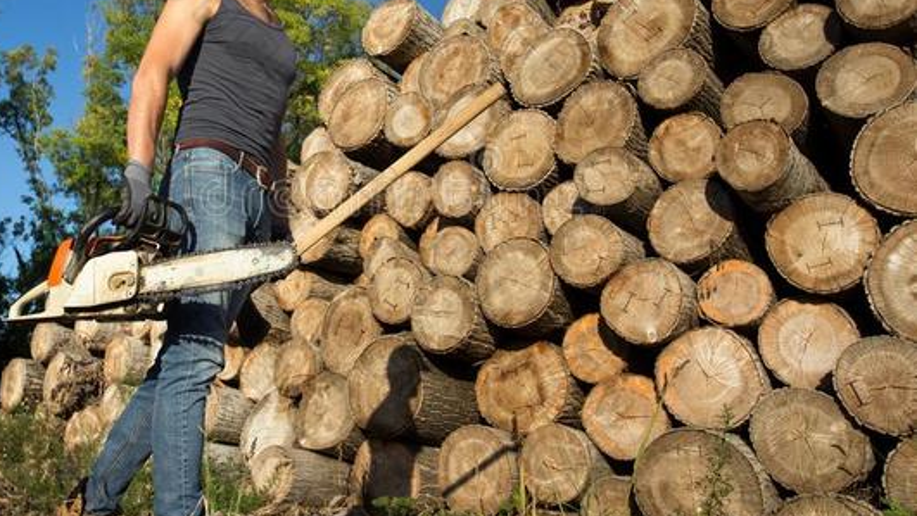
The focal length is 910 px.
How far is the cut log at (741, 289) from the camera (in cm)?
370.1
